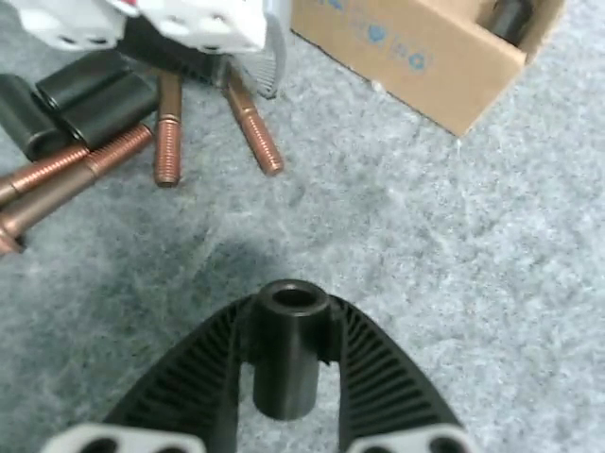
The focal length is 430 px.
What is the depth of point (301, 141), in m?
0.19
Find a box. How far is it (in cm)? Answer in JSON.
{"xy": [406, 57], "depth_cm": 19.1}
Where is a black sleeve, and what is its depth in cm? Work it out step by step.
Position in the image: (285, 354)
Edge pixels: (291, 279), (291, 419)
Apparent size = 419 − 279 = 140 px
Real size ≈ 3.8 cm
Depth = focal length × real size ÷ apparent size = 430 × 3.8 ÷ 140 = 11.7 cm
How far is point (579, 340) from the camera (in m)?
0.18
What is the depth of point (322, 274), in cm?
16.9
